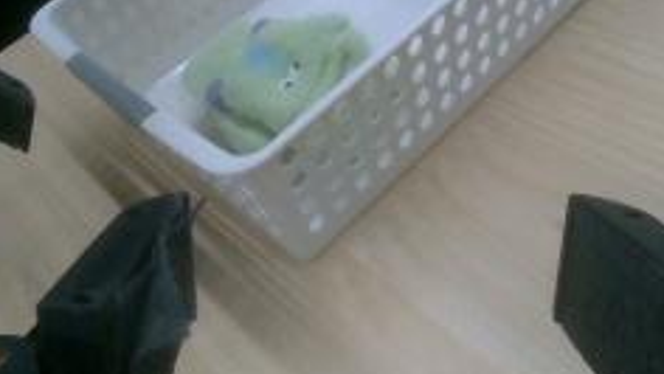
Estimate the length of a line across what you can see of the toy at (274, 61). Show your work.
Real size ~ 8.5 cm
Edge pixels: (208, 118), (330, 15)
Size in the image = sqrt((330 - 208)**2 + (118 - 15)**2) = 160 px
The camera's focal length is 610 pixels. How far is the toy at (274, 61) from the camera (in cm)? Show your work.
Depth = focal length * real size / size in the image = 610 * 8.5 / 160 = 32.4 cm
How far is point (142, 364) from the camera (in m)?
0.07
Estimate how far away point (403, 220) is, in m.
0.29
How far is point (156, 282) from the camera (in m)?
0.08
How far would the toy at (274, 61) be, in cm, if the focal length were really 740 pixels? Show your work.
Depth = focal length * real size / size in the image = 740 * 8.5 / 160 = 39.3 cm
